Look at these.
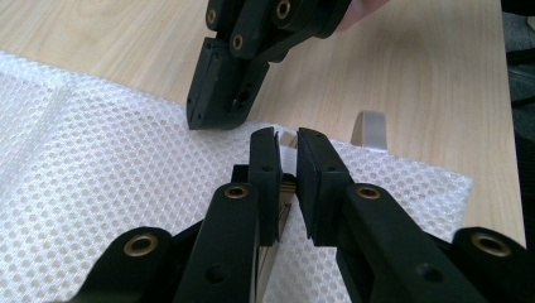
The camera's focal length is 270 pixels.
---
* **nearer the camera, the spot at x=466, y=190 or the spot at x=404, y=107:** spot at x=466, y=190
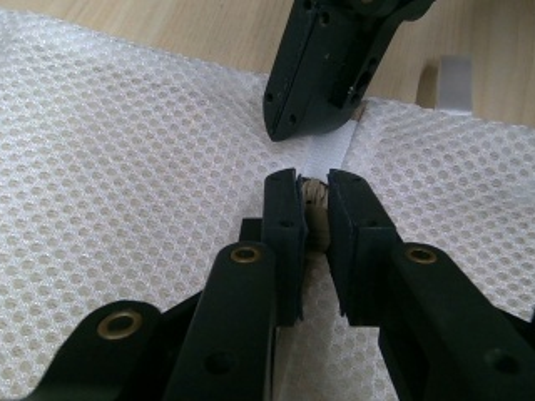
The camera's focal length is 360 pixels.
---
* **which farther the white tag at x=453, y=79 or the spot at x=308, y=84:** white tag at x=453, y=79
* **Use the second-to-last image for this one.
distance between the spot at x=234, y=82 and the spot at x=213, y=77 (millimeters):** 9
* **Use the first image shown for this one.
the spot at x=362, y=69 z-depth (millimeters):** 162
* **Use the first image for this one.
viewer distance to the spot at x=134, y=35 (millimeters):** 158
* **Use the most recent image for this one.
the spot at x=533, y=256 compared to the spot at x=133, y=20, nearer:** spot at x=533, y=256
